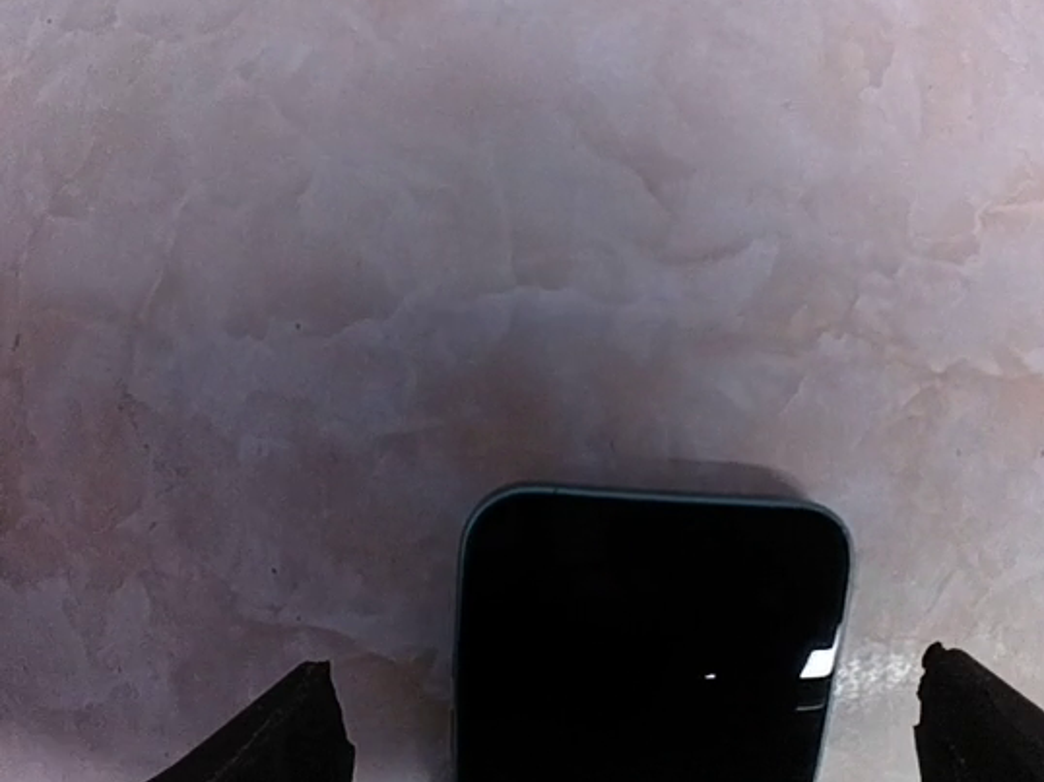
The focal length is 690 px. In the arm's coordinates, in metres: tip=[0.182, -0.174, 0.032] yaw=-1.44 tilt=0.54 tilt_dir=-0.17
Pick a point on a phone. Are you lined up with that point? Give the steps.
Phone: pixel (649, 635)
Spot straight below the gripper: (612, 660)
Error right in the image ~ 0.007 m
Error up in the image ~ 0.004 m
Image right, in the arm's axes = (cos(yaw), sin(yaw)) = (cos(-1.44), sin(-1.44)) = (0.130, -0.991)
Image up, in the arm's axes = (-sin(yaw), cos(yaw)) = (0.991, 0.130)
Move = error right * image right + error up * image up = 0.007 * (0.130, -0.991) + 0.004 * (0.991, 0.130) = (0.005, -0.006) m
Target = tip + move = (0.182, -0.174) + (0.005, -0.006) = (0.187, -0.180) m
Length of the move = sqrt(0.005**2 + (-0.006)**2) = 0.008 m
Lined up (within 0.02 m)? 0.008 < 0.02, so yes
